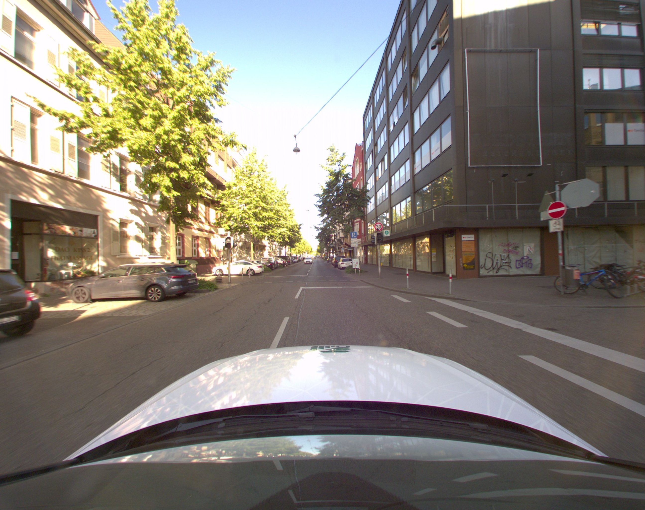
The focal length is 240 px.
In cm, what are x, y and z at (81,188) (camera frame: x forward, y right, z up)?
(1248, -1270, 333)

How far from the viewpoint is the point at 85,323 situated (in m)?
6.10

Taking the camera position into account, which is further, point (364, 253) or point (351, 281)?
point (364, 253)

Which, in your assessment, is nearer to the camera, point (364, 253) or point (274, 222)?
point (274, 222)

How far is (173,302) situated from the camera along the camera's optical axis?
29.6 feet

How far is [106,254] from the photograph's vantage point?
13.9 meters

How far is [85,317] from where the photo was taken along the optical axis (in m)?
6.67

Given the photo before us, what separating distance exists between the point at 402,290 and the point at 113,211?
16985mm

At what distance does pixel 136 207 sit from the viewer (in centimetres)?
1621

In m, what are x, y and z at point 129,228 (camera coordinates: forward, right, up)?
(18.67, -15.31, 1.90)

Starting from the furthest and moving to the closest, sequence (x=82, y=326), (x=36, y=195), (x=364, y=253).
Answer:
(x=364, y=253) > (x=36, y=195) > (x=82, y=326)

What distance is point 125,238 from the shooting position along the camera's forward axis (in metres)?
15.7

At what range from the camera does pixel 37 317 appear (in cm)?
523

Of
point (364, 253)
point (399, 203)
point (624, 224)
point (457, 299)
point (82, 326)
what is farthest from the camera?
point (364, 253)

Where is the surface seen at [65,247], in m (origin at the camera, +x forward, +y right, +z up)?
(12.42, -13.44, 0.30)

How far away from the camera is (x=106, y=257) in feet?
45.5

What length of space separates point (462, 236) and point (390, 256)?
1241cm

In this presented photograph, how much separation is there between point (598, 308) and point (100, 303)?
16.3m

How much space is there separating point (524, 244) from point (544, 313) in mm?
9068

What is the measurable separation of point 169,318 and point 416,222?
17.2 m

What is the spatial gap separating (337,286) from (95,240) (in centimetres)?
1373

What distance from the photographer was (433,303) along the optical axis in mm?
7958

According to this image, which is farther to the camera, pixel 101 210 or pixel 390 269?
pixel 390 269
